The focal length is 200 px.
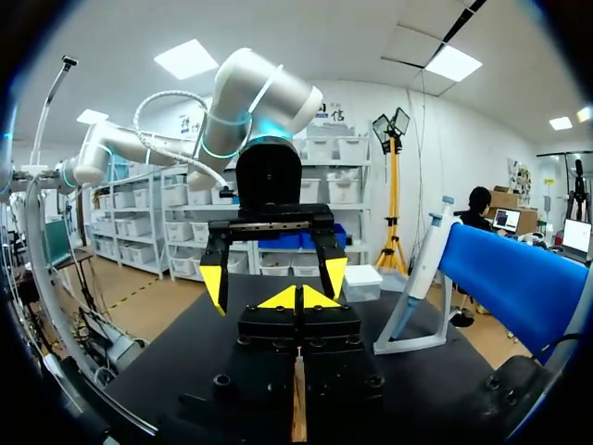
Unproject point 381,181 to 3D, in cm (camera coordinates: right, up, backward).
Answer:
(98.2, 42.5, -221.2)

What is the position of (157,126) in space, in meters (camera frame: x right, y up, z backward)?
(-2.380, 1.498, -2.370)

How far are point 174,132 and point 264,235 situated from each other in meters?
3.158

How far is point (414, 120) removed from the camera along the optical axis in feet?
6.966

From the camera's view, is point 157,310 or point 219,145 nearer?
point 219,145

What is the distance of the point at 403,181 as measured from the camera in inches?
87.65

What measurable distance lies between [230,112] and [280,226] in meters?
0.230

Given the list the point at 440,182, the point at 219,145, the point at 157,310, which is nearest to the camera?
the point at 219,145

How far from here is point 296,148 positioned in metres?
1.890

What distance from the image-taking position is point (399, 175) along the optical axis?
7.290 feet

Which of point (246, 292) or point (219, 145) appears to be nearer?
point (219, 145)

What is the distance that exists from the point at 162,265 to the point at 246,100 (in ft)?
8.947

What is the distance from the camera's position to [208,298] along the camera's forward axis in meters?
0.509

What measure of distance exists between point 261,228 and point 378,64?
8.286 feet

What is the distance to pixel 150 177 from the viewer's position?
186.5cm

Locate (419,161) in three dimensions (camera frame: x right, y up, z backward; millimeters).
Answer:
(1578, 723, -2184)

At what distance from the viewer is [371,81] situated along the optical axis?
2073 millimetres

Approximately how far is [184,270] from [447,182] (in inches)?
144.31

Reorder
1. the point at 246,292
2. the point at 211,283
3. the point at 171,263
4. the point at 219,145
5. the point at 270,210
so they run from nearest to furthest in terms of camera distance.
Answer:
the point at 211,283 → the point at 270,210 → the point at 219,145 → the point at 246,292 → the point at 171,263

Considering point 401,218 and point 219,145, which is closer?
point 219,145

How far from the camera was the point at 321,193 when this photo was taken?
209.0 centimetres

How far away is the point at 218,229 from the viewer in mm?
184

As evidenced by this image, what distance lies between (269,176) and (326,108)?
96.09 inches
